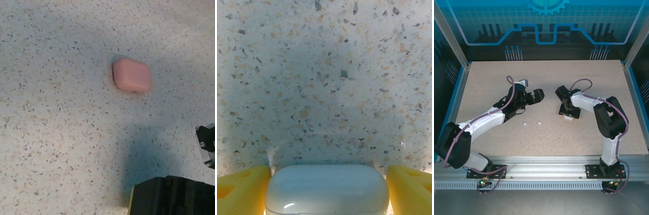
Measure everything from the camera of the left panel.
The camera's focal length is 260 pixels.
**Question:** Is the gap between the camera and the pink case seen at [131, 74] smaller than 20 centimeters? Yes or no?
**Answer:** no

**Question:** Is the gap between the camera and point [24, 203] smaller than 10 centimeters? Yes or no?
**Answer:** no

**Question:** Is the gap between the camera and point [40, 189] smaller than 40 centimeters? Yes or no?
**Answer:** yes

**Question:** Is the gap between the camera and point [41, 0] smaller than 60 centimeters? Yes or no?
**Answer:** yes

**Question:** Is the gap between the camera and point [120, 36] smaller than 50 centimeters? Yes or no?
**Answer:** yes

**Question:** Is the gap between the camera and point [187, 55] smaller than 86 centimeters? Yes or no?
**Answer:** yes

